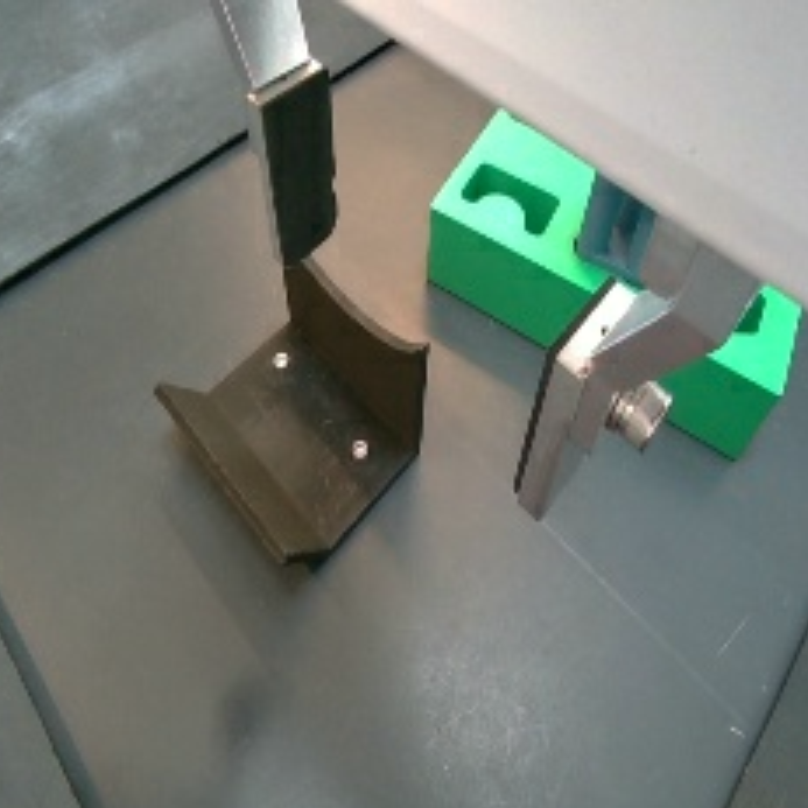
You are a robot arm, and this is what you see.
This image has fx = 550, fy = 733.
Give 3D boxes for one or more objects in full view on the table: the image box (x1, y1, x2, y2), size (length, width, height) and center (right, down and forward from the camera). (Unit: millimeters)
1. black plastic bracket: [157, 262, 427, 563]; [118, 106, 61]; [-67, 9, 319] mm

